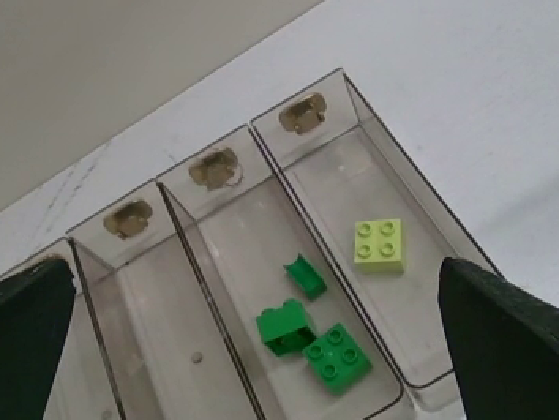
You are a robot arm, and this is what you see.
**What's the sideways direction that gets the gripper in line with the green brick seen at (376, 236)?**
right

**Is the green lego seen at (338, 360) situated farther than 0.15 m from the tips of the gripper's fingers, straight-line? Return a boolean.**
True

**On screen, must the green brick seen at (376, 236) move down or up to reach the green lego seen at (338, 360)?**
down

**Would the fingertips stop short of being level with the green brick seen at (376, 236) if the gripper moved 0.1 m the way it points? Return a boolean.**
True

